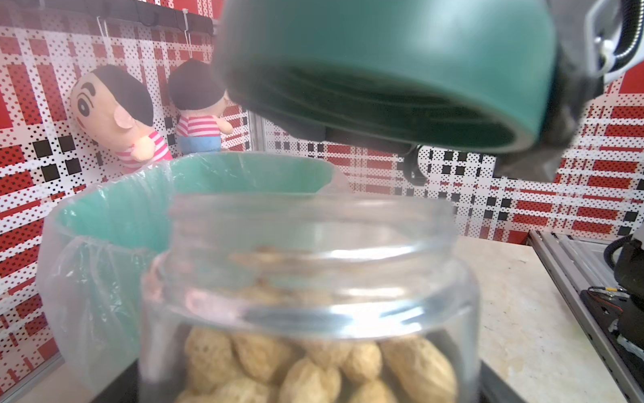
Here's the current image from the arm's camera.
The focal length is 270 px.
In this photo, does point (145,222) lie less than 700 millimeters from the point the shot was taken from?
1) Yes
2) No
1)

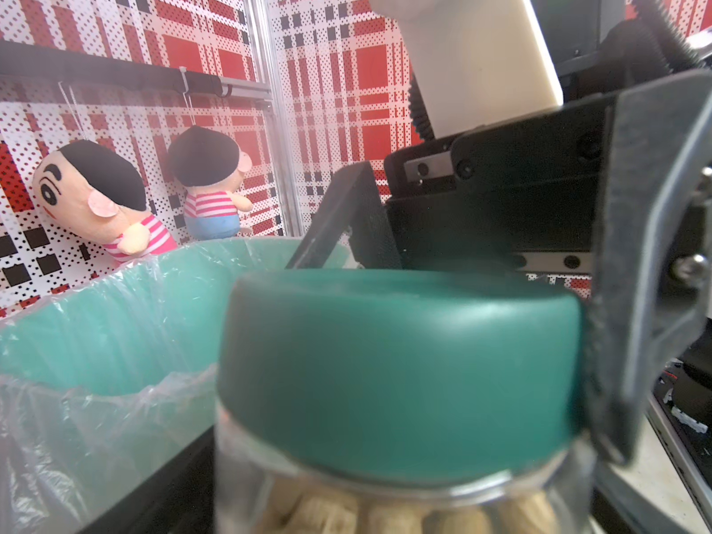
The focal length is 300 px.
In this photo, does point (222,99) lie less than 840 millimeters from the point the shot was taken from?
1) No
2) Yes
2)

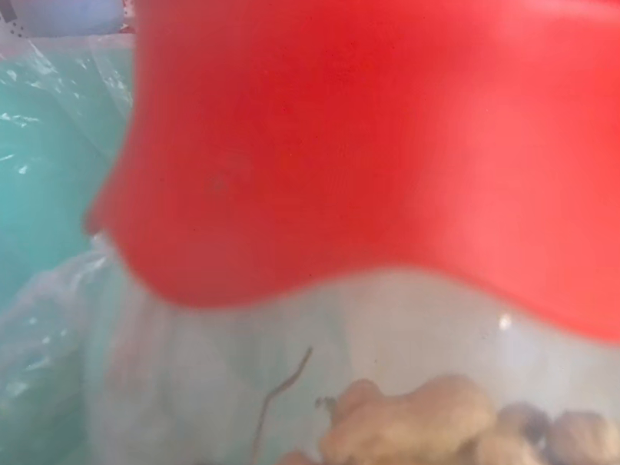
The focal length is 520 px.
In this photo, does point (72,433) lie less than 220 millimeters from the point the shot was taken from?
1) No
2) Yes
2)

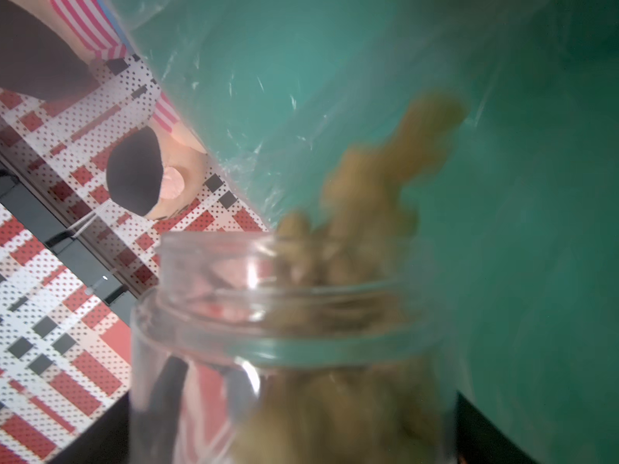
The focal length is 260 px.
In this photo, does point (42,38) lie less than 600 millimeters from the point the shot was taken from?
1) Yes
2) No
1)

